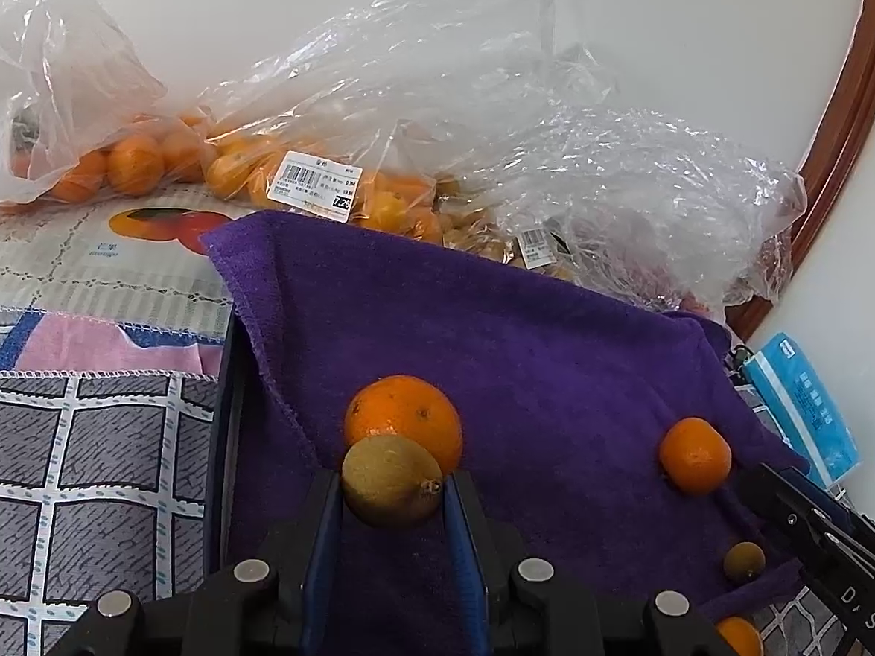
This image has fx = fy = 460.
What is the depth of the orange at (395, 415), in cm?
15.7
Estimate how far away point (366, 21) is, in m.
0.23
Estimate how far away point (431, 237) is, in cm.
29.3
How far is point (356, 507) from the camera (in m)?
0.11
